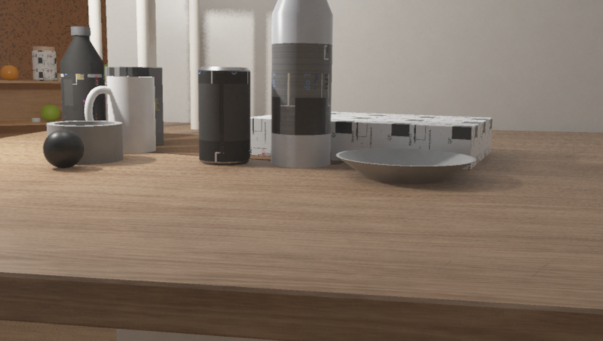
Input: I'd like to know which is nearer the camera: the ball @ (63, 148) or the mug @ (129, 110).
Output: Closer: the ball
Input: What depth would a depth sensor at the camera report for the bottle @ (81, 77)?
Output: Roughly 986 millimeters from the viewpoint.
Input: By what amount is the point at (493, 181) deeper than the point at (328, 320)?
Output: Estimated 362 millimeters.
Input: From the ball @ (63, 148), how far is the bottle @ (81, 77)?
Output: approx 297 millimeters
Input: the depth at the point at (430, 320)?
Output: 324 millimeters or so.
